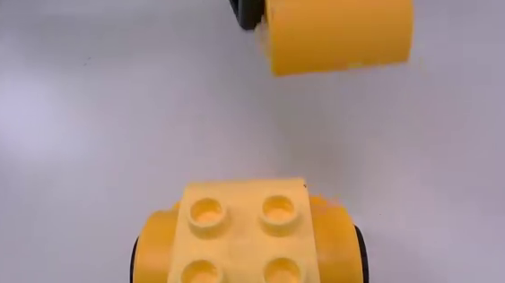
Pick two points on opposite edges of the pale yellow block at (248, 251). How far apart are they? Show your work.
Actual size ~ 3.1 cm
Opposite edges: (172, 253), (315, 250)
Size in the image = sqrt((315 - 172)**2 + (253 - 250)**2) = 143 px
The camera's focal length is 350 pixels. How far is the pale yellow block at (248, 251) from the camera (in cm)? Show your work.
Distance = focal length * actual size / size in the image = 350 * 3.1 / 143 = 7.6 cm
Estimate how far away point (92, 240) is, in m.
0.129
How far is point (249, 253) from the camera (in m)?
0.075
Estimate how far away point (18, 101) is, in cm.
19.4
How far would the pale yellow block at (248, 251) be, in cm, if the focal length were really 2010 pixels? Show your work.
Distance = focal length * actual size / size in the image = 2010 * 3.1 / 143 = 43.6 cm
